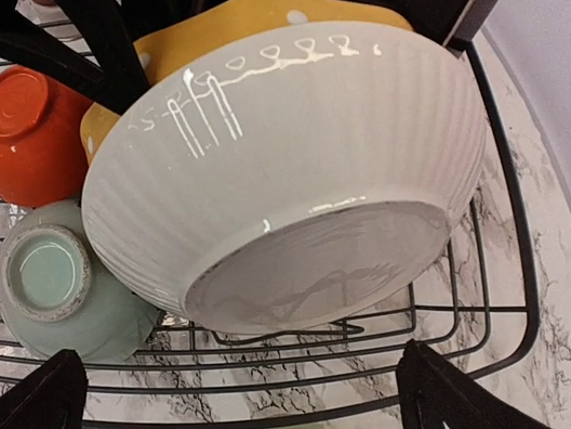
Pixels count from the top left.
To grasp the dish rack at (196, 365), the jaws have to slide left.
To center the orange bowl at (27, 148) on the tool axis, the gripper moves 0.141 m left and 0.011 m up.
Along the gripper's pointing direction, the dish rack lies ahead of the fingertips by 0.097 m.
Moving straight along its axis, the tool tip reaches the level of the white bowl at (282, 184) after 0.033 m.
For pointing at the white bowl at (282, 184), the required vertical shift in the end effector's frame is up.
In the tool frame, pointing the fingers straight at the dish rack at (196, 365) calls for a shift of 0.031 m left and 0.133 m down.
